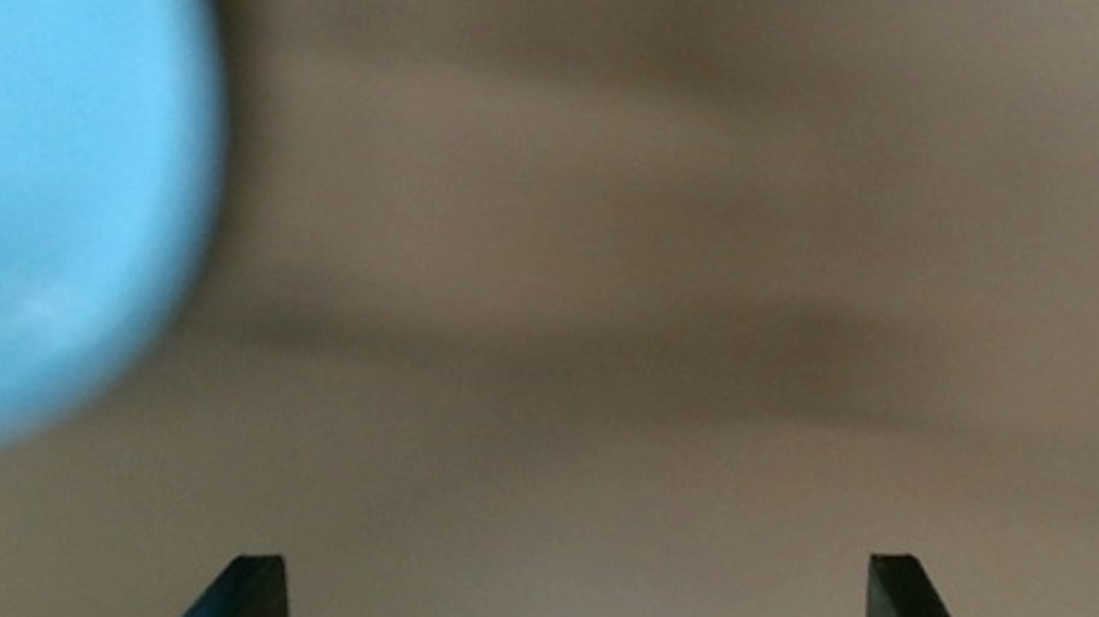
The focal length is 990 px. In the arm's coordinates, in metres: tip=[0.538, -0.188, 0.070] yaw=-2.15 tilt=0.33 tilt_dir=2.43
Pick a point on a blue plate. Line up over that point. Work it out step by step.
Blue plate: at (21, 79)
Going straight down, the gripper lands at: (611, 334)
Error right in the image ≈ -0.125 m
Error up in the image ≈ 0.065 m
Image right, in the arm's axes = (cos(yaw), sin(yaw)) = (cos(-2.15), sin(-2.15)) = (-0.547, -0.837)
Image up, in the arm's axes = (-sin(yaw), cos(yaw)) = (0.837, -0.547)
Move = error right × image right + error up × image up = -0.125 × (-0.547, -0.837) + 0.065 × (0.837, -0.547) = (0.123, 0.069) m
New position = tip + move = (0.538, -0.188) + (0.123, 0.069) = (0.661, -0.119) m
Length of the move = √(0.123² + 0.069²) = 0.141 m
Lined up to begin with (within 0.02 m)? 0.141 ≥ 0.02, so no
